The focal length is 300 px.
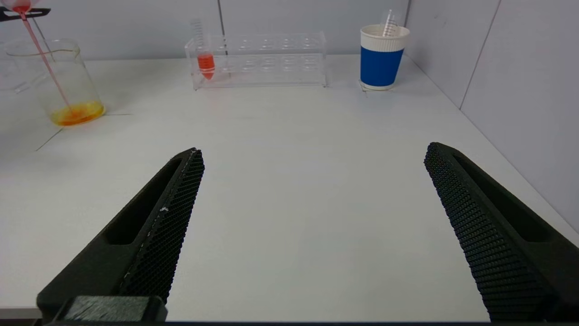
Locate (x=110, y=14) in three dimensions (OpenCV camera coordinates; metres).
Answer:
(-0.385, -0.323, 0.620)

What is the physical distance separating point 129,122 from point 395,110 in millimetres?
403

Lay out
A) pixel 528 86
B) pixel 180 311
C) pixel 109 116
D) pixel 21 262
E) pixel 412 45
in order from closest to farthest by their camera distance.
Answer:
pixel 180 311 < pixel 21 262 < pixel 528 86 < pixel 109 116 < pixel 412 45

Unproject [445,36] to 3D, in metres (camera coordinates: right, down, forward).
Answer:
(0.254, -0.216, 0.485)

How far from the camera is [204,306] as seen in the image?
217 mm

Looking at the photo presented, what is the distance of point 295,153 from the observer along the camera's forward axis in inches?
14.41

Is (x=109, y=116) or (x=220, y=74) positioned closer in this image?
(x=109, y=116)

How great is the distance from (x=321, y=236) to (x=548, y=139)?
9.79 inches

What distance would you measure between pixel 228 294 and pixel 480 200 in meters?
0.19

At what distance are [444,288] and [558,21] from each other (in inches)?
10.85

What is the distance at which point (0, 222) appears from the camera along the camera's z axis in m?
0.29

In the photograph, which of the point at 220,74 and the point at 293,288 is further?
the point at 220,74

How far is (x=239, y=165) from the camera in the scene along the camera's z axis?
349 millimetres

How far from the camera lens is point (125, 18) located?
625 millimetres

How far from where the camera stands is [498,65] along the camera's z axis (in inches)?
14.19

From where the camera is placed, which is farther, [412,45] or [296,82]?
[412,45]

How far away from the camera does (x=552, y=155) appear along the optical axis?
28.8cm

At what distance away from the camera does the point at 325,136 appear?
395mm

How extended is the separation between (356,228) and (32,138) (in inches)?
17.92

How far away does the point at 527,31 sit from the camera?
12.44 inches

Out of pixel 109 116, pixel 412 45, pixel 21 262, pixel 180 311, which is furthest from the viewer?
pixel 412 45

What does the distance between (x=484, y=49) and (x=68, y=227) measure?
1.727ft

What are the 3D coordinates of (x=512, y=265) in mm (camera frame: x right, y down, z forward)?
(57, 25, 75)
